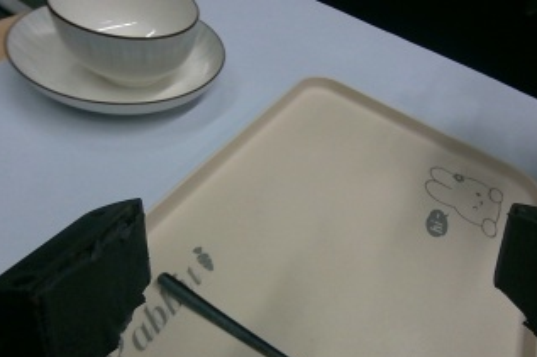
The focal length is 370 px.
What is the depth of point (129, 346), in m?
0.200
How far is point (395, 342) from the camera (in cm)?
23.4
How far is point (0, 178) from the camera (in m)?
0.254
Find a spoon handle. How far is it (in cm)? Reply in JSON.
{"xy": [187, 296], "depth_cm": 22.1}
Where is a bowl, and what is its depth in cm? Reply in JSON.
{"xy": [129, 38], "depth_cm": 26.6}
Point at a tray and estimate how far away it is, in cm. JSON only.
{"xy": [329, 230], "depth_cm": 28.0}
